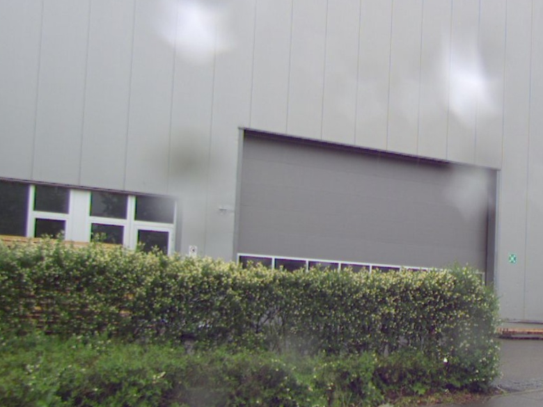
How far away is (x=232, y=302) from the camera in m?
7.86

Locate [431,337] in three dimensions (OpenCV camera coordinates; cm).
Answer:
(204, 164, 855)

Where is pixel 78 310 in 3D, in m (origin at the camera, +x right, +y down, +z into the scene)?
(-2.02, 1.10, 7.56)

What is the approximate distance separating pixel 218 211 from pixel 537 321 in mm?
10324

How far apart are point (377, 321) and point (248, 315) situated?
1577 mm

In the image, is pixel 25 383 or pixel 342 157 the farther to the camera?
pixel 342 157

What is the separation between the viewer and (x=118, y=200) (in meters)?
17.2

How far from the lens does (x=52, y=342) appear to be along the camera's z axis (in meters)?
7.04

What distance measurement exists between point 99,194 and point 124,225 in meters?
0.88

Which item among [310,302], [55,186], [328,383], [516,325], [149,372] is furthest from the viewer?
[516,325]

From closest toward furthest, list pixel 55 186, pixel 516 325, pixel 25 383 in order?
pixel 25 383 < pixel 55 186 < pixel 516 325

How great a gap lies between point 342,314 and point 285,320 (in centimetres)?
68

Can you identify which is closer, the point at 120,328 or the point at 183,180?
the point at 120,328

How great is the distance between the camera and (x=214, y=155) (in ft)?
58.7

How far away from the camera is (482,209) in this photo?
2069 centimetres

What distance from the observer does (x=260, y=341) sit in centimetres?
798

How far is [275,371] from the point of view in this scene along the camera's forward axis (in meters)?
6.92

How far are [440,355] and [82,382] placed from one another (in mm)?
4353

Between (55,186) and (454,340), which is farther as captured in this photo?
(55,186)

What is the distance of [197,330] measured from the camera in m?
7.83

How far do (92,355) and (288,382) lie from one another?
74.9 inches

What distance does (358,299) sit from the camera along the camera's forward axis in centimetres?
822

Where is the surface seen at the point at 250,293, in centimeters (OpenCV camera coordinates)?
(-23, 99, 789)
